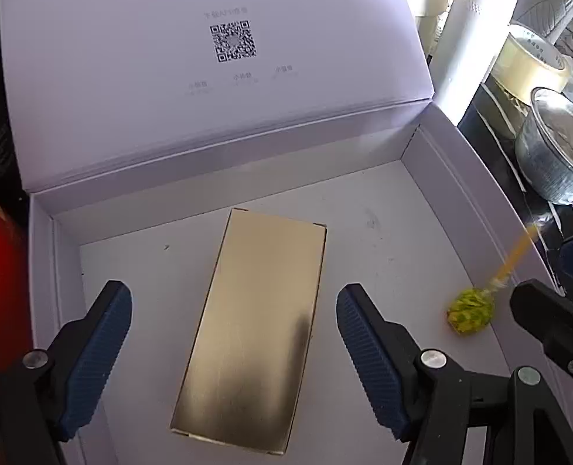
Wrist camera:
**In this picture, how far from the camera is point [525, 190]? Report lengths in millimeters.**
Approx. 242 millimeters

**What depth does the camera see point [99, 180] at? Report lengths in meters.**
Approx. 0.142 meters

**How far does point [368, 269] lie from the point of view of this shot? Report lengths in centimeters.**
Approx. 19.4 centimeters

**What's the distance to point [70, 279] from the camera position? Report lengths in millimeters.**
Approx. 153 millimeters

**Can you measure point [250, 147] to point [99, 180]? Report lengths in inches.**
Approx. 2.8 inches

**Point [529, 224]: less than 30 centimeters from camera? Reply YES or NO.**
YES

